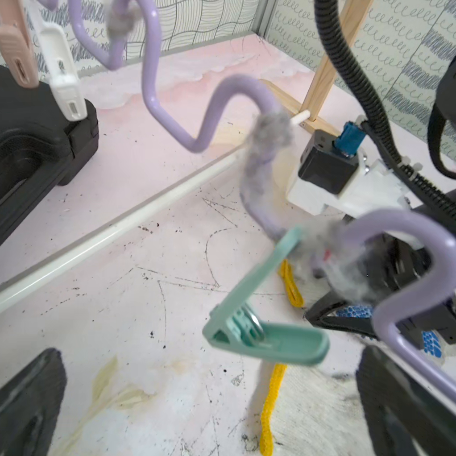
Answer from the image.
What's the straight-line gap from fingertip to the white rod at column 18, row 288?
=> about 19.0 centimetres
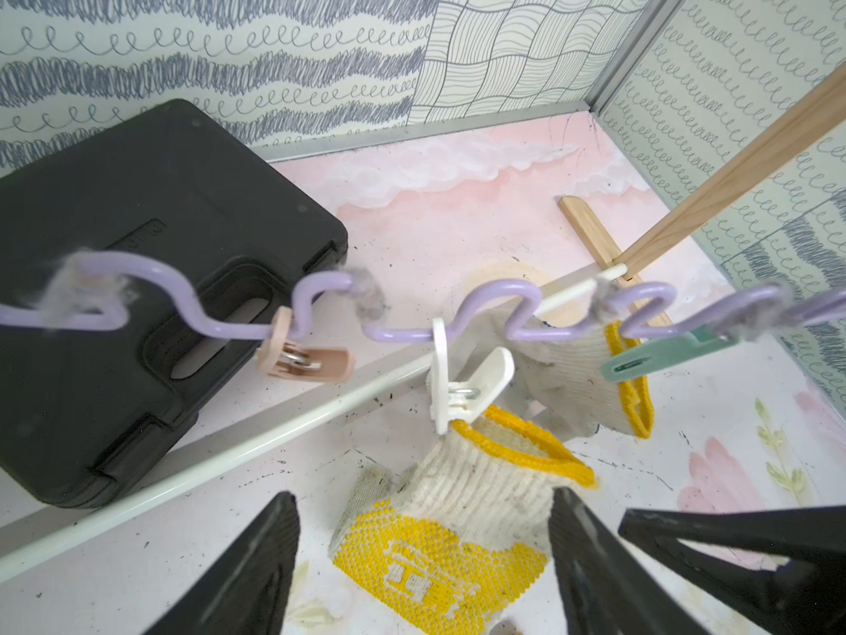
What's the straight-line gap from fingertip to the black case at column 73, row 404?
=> about 20.9 centimetres
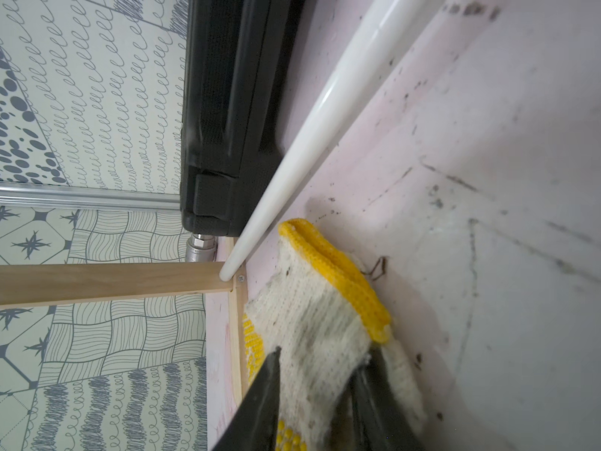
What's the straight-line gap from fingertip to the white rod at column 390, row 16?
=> about 10.8 centimetres
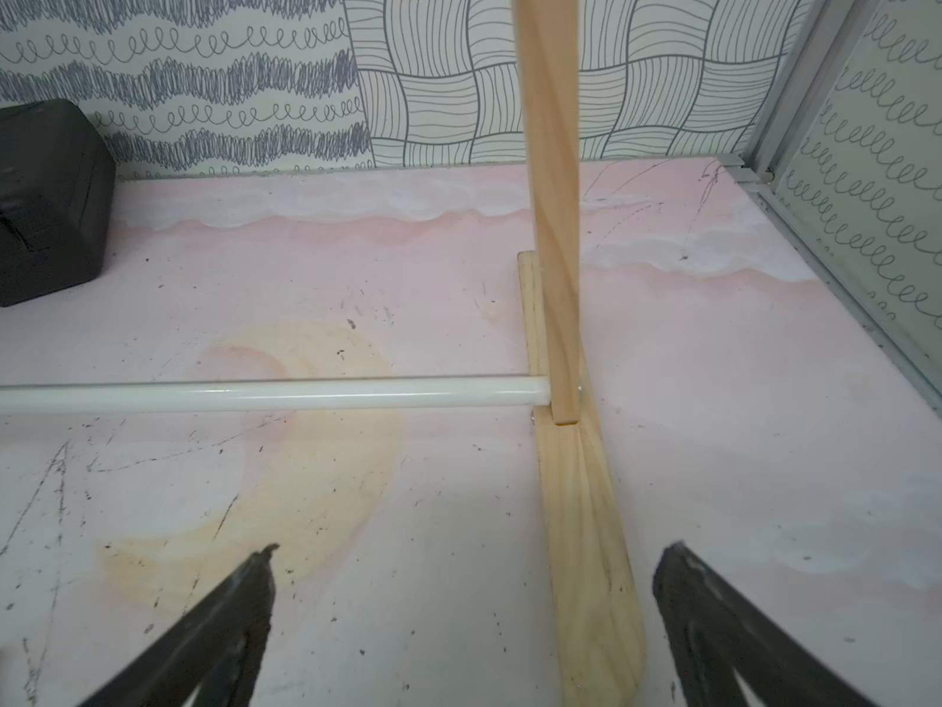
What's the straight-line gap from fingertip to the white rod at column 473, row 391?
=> about 9.8 centimetres
